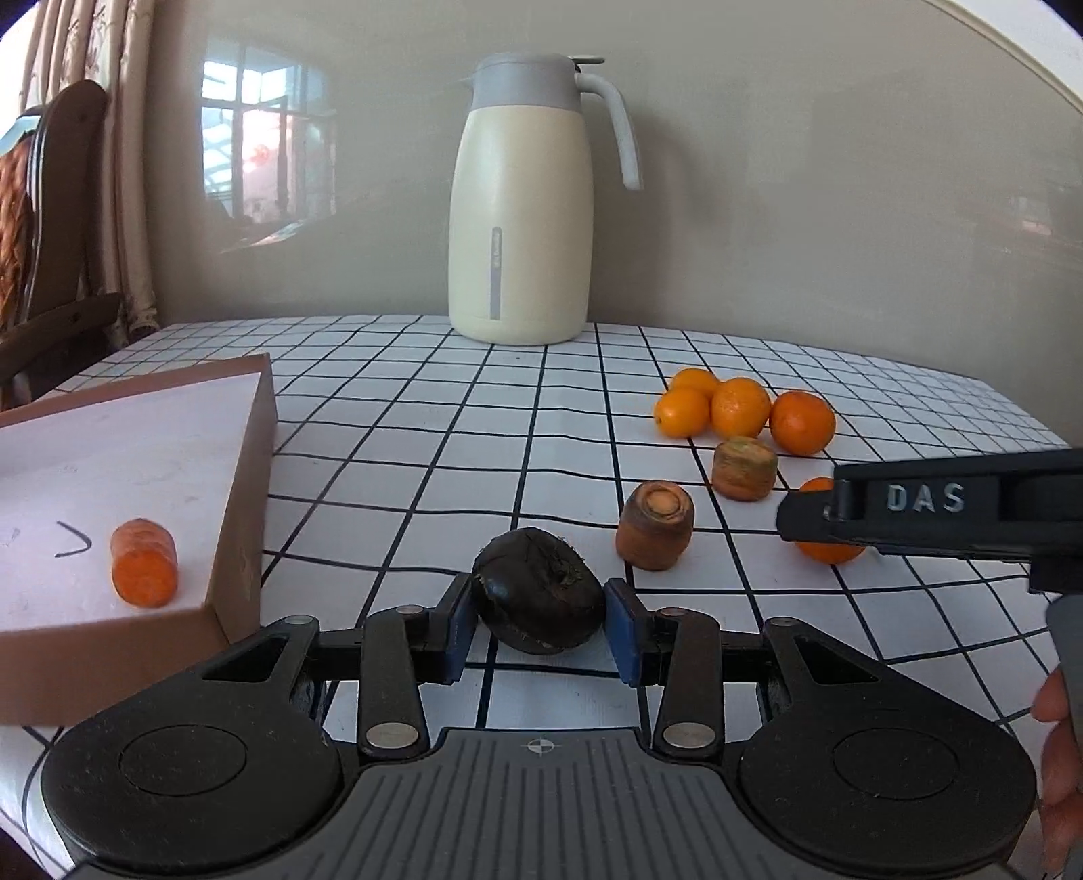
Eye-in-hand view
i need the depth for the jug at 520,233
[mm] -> 385 millimeters
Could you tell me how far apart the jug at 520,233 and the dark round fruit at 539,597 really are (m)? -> 0.340 meters
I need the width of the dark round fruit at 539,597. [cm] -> 3.3 centimeters
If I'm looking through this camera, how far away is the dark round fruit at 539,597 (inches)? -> 5.1 inches
